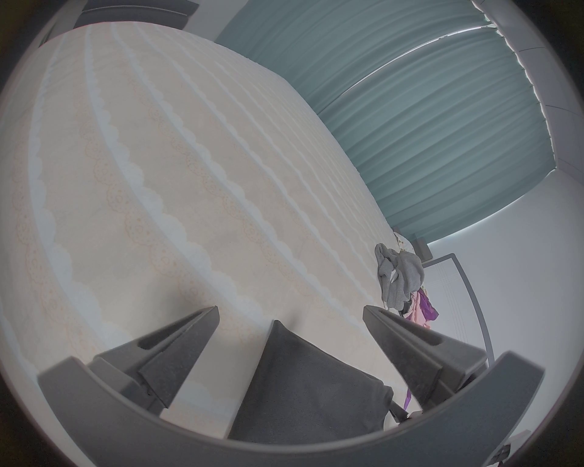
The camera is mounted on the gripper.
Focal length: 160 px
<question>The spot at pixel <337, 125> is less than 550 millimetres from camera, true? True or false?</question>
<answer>False</answer>
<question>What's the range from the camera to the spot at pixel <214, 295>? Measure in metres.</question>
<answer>The camera is 0.105 metres from the spot at pixel <214, 295>.</answer>
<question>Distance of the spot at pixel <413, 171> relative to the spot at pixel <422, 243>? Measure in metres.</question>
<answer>I get 0.752 metres.</answer>
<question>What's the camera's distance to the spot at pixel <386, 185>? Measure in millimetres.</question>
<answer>The camera is 1288 millimetres from the spot at pixel <386, 185>.</answer>
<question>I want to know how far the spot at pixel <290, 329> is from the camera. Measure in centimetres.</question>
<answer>That's 13.8 centimetres.</answer>
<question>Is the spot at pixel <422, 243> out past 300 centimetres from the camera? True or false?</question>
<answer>False</answer>
